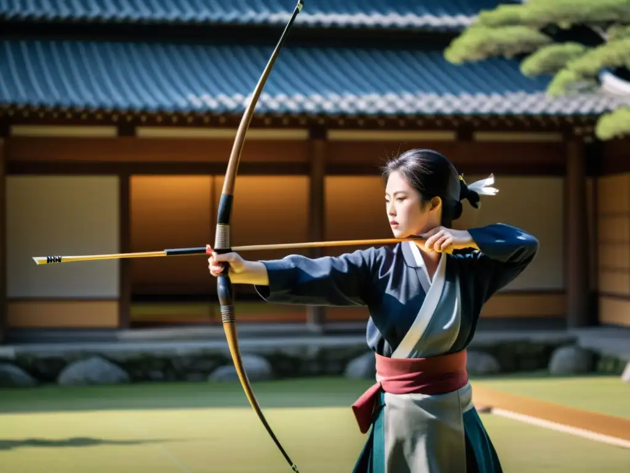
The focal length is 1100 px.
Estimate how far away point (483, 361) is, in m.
10.97
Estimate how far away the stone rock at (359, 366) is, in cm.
1058.6
